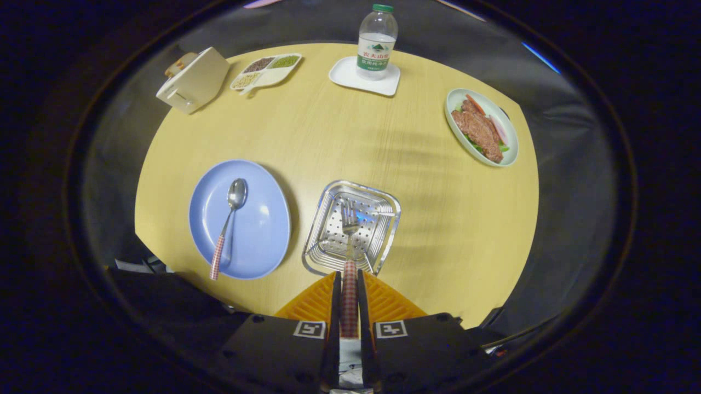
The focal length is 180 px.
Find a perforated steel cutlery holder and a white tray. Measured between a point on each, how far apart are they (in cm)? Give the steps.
Perforated steel cutlery holder: pixel (384, 205), depth ~ 25.8 cm
White tray: pixel (350, 74), depth ~ 27.2 cm
Difference in the image plane ~ 30.9 cm
Depth difference = 27.2 - 25.8 = 1.4 cm
Total distance = sqrt(difference in the image plane**2 + depth difference**2) = sqrt(30.9**2 + 1.4**2) = 30.9 cm
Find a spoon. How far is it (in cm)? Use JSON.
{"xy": [236, 192], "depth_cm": 25.1}
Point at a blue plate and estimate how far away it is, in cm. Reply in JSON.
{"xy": [260, 233], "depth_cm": 25.7}
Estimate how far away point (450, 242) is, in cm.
26.8
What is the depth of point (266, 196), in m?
0.26
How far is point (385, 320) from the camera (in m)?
0.07
